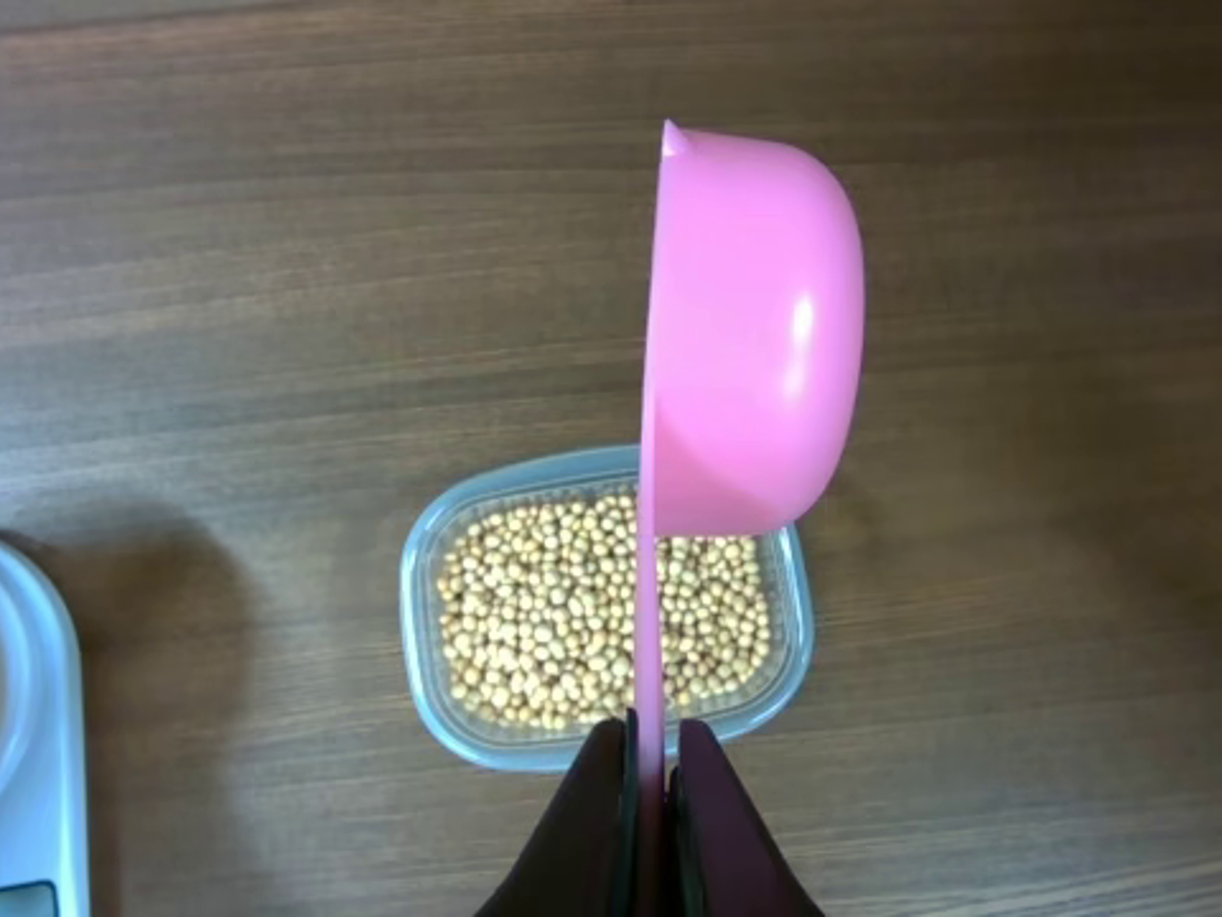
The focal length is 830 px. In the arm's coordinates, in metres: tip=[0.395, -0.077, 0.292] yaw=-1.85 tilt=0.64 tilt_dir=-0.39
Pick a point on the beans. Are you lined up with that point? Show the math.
Beans: at (574, 612)
Spot straight below the gripper: (605, 667)
Offset right in the image ≈ -0.014 m
Offset up in the image ≈ 0.022 m
Image right, in the arm's axes = (cos(yaw), sin(yaw)) = (cos(-1.85), sin(-1.85)) = (-0.276, -0.961)
Image up, in the arm's axes = (-sin(yaw), cos(yaw)) = (0.961, -0.276)
Move = offset right × image right + offset up × image up = -0.014 × (-0.276, -0.961) + 0.022 × (0.961, -0.276) = (0.025, 0.007) m
Goal = tip + move = (0.395, -0.077) + (0.025, 0.007) = (0.420, -0.070) m
Distance to move = √(0.025² + 0.007²) = 0.026 m
Lined up (within 0.02 m)? 0.026 ≥ 0.02, so no
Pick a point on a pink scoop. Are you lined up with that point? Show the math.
Pink scoop: at (752, 334)
Spot straight below the gripper: (605, 667)
Offset right in the image ≈ 0.013 m
Offset up in the image ≈ 0.055 m
Image right, in the arm's axes = (cos(yaw), sin(yaw)) = (cos(-1.85), sin(-1.85)) = (-0.276, -0.961)
Image up, in the arm's axes = (-sin(yaw), cos(yaw)) = (0.961, -0.276)
Move = offset right × image right + offset up × image up = 0.013 × (-0.276, -0.961) + 0.055 × (0.961, -0.276) = (0.049, -0.028) m
Goal = tip + move = (0.395, -0.077) + (0.049, -0.028) = (0.444, -0.105) m
Distance to move = √(0.049² + (-0.028)²) = 0.056 m
Lined up (within 0.02 m)? 0.056 ≥ 0.02, so no
